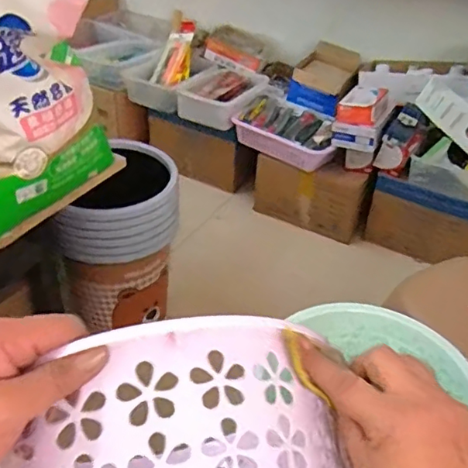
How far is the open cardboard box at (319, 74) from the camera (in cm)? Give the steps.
Endpoints: (336, 45), (310, 109)
True size ≈ 20.8 cm
Size in pixels = sqrt((336 - 310)^2 + (109 - 45)^2) = 69 px
Focal length ≈ 550 px
Depth = focal length * true size / size in pixels = 550 * 20.8 / 69 = 165.8 cm
